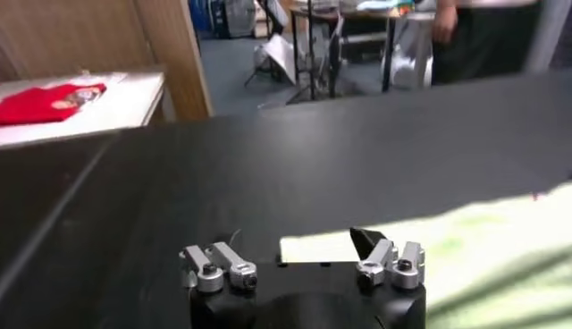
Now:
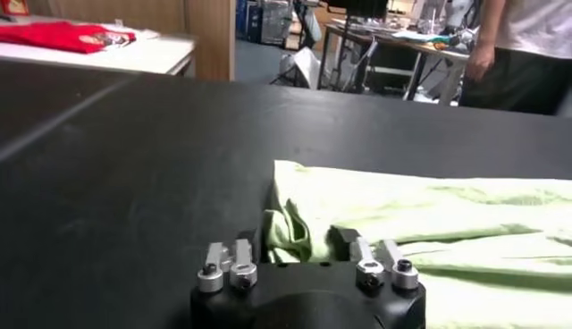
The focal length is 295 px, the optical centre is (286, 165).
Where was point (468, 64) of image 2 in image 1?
[434, 29]
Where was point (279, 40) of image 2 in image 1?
[248, 31]
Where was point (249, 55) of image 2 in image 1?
[220, 55]
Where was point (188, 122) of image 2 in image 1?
[173, 181]
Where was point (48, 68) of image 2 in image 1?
[32, 150]
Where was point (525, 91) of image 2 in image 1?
[493, 43]
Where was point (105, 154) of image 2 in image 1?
[106, 240]
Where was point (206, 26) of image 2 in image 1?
[170, 53]
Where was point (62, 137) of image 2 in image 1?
[64, 231]
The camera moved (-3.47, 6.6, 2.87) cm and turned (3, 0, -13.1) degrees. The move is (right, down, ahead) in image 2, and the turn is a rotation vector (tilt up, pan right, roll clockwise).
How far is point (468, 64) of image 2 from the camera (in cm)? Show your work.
Same point in image 1: (434, 29)
Lens distortion: small
Corrected for the turn = (434, 29) rotated by (-3, 0, 13.1) degrees = (456, 83)
Disparity in y = 83 - 64 = 19 px
Pixels from centre = 83 - 165 = -82 px
Depth = (focal length · move down - pixels from centre · move ahead) / disparity = (295 · 6.6 - (-82) · 2.87) / 19 = (1947 - (-235.34)) / 19 = 2182.34 / 19 = 114.9 cm
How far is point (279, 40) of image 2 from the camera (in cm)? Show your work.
Same point in image 1: (248, 31)
Lens distortion: small
Corrected for the turn = (248, 31) rotated by (-3, 0, 13.1) degrees = (278, 44)
Disparity in y = 44 - 40 = 4 px, too small to triangulate
Depth by eye ≈ 599.7 cm
